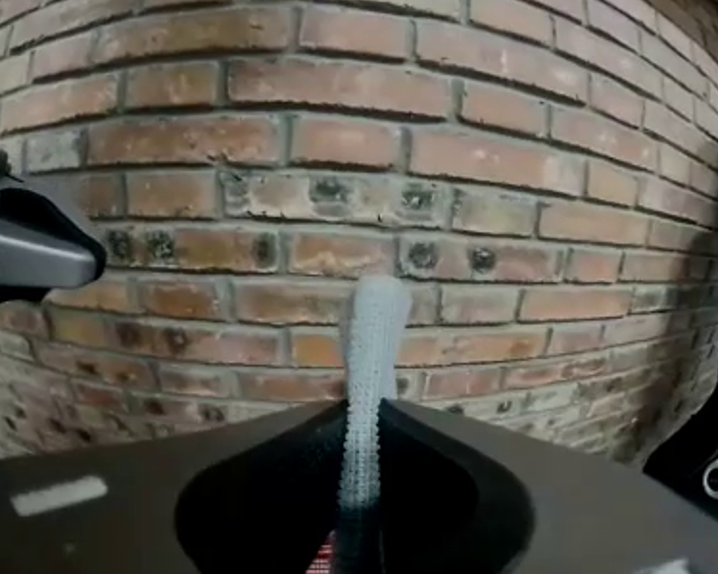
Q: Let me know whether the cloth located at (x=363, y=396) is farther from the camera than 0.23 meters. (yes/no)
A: no
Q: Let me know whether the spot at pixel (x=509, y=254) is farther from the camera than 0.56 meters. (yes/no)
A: no
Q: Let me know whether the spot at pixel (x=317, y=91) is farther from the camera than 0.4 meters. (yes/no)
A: no
